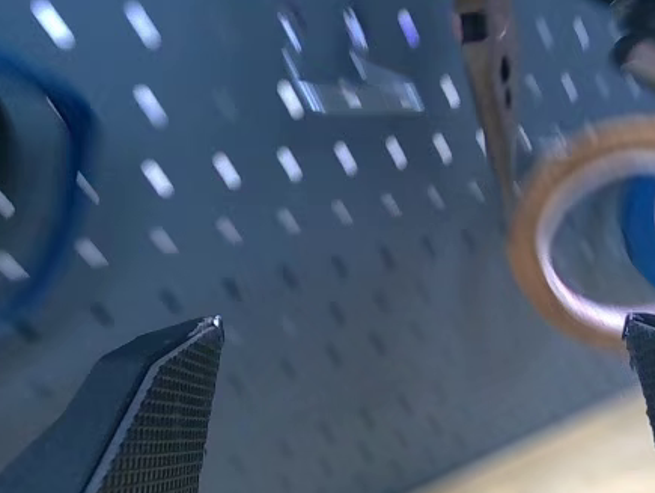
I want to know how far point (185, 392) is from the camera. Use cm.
8.7 cm
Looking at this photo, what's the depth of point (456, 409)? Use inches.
13.9 in
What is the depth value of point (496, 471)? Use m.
0.352 m
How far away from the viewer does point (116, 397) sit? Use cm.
7.2 cm
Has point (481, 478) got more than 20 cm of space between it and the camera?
yes
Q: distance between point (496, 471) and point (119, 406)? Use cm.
33.2 cm
